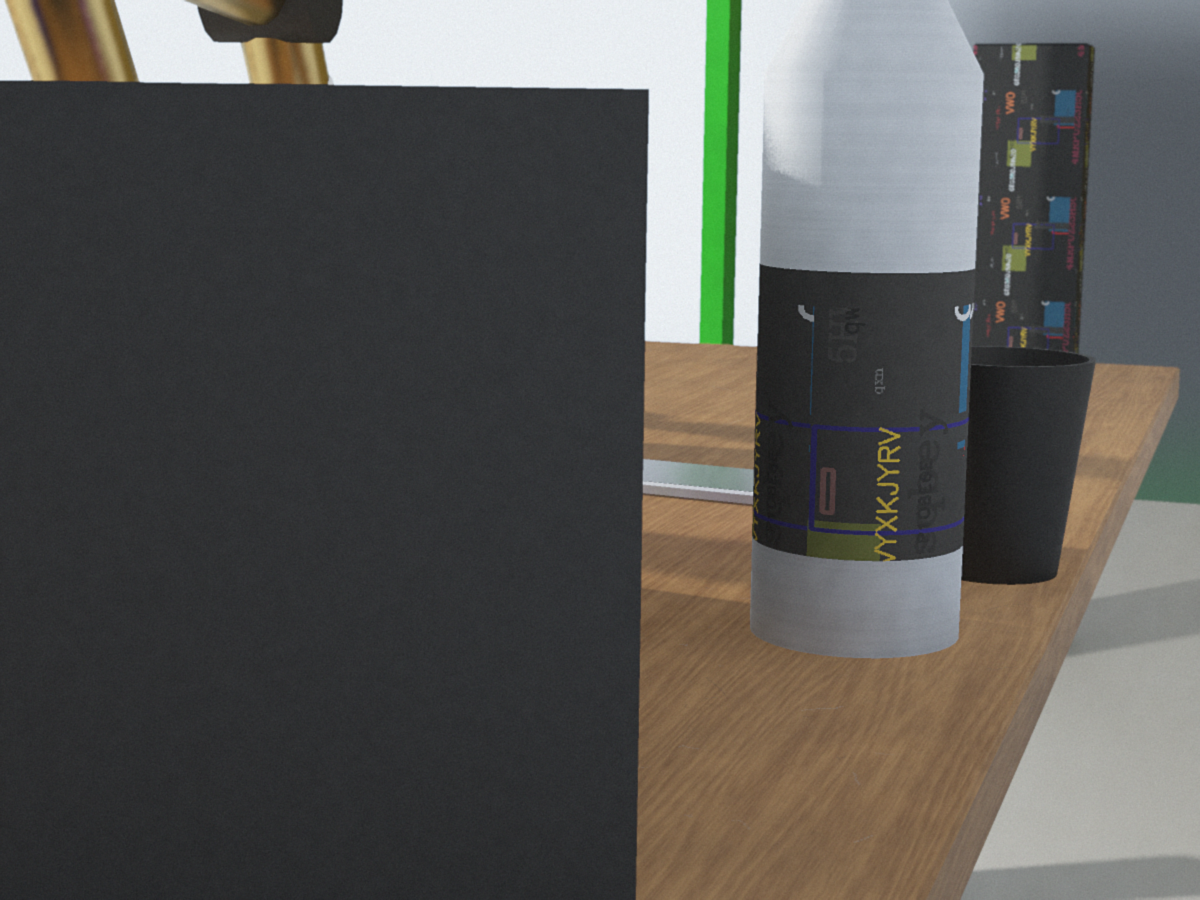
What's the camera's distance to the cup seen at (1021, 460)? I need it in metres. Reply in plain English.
The estimated depth of the cup seen at (1021, 460) from the camera is 0.901 meters.
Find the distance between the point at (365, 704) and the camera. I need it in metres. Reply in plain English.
The z-distance from the camera to the point at (365, 704) is 0.527 meters.
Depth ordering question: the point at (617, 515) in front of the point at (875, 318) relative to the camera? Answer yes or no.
yes
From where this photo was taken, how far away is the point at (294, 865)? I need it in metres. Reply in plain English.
The point at (294, 865) appears at a camera distance of 0.534 meters.
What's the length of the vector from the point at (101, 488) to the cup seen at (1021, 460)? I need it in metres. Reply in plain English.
Between the point at (101, 488) and the cup seen at (1021, 460), the distance is 0.505 meters.
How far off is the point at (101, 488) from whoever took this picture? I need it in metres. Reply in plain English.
Relative to the camera, the point at (101, 488) sits at a depth of 0.516 meters.
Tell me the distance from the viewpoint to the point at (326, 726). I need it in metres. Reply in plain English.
Seen from the camera, the point at (326, 726) lies at a depth of 0.528 meters.
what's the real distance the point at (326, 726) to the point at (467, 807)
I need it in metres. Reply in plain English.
Straight-line distance, the point at (326, 726) to the point at (467, 807): 0.044 meters.
